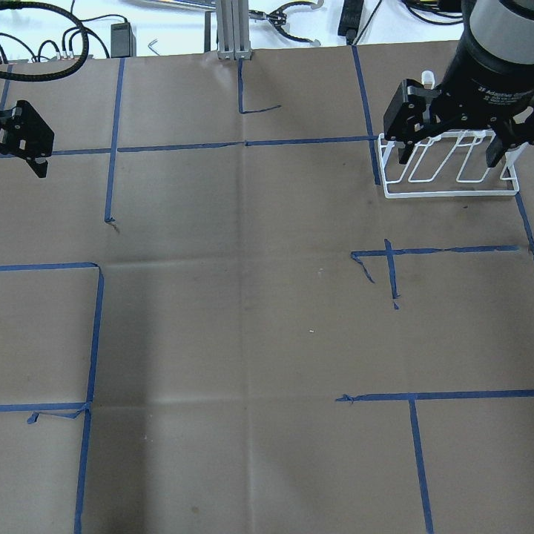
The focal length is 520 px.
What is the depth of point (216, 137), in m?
0.99
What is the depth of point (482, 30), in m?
0.38
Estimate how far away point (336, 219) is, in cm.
90.3
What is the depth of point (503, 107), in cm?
42.7
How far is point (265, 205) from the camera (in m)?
0.93
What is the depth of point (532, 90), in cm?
41.6
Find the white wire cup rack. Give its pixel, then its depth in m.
(449, 165), 0.937 m
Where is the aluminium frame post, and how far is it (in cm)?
(233, 41), 102.9 cm
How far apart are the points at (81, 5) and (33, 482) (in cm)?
110.0
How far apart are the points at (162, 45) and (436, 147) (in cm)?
66.9
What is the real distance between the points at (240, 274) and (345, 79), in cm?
46.8
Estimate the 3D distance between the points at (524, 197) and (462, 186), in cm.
10.7
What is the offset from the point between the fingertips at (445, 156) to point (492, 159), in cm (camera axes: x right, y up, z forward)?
4.3, -0.6, -1.5
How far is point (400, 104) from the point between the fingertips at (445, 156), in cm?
11.1
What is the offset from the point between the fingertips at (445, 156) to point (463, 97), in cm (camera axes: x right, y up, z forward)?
-3.6, 2.4, -12.3
